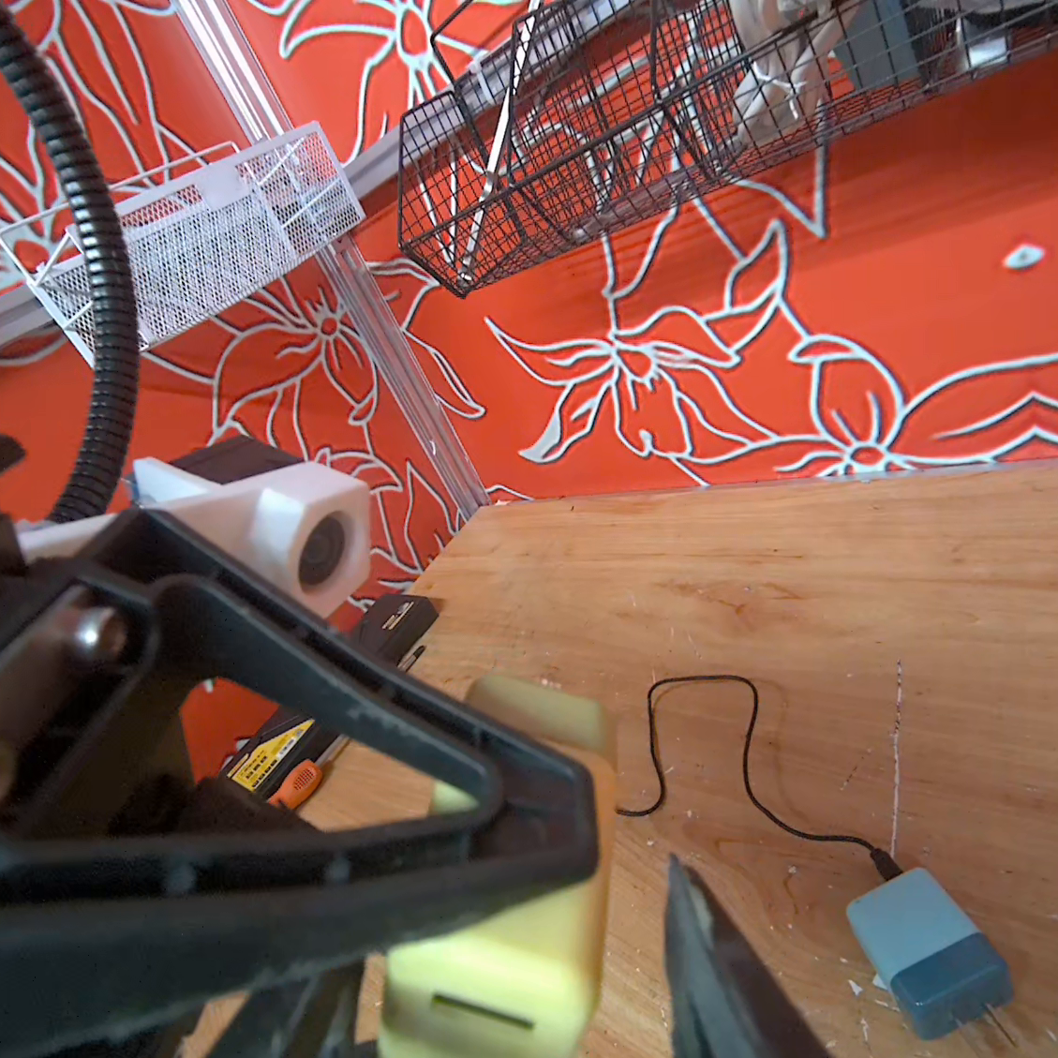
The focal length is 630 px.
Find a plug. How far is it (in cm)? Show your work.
Pixel: (944, 970)
Edges: (885, 981), (974, 924)
Size in the image = sqrt((974 - 885)**2 + (981 - 924)**2) = 106 px
Actual size ~ 4.2 cm
Distance from the camera = focal length * actual size / size in the image = 630 * 4.2 / 106 = 25.0 cm
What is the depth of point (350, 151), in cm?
67.5
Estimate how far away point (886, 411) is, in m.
0.538
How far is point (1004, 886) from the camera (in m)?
0.283
